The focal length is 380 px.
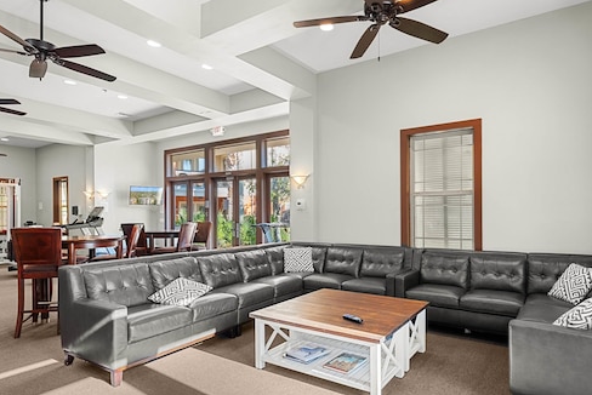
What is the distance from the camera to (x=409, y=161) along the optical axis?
17.3 ft

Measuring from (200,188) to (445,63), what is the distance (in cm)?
696

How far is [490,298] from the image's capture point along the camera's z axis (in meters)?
3.63

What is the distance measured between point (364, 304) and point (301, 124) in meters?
3.75

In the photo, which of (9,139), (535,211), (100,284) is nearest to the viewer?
(100,284)

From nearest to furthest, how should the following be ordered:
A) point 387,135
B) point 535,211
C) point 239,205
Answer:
point 535,211 → point 387,135 → point 239,205

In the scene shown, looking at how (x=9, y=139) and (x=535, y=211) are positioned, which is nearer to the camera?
(x=535, y=211)

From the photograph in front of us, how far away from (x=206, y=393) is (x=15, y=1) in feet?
14.7

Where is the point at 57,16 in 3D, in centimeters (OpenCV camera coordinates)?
(-272, -207, 460)

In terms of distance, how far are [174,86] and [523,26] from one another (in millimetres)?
5268

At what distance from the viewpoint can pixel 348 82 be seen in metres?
5.89

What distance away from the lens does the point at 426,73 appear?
511cm

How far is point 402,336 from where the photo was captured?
2.97 meters

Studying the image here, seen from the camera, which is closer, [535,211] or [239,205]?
[535,211]

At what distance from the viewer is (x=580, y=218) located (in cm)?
397

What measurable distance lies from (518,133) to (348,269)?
274cm

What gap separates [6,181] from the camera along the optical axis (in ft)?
40.9

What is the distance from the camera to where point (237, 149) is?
926 centimetres

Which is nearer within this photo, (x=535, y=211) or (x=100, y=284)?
(x=100, y=284)

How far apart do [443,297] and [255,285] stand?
211 cm

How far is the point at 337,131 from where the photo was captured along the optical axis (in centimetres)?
601

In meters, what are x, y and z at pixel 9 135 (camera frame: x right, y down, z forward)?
(-6.59, -1.43, 9.25)

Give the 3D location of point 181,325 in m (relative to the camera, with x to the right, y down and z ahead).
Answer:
(-1.03, 1.16, 3.45)
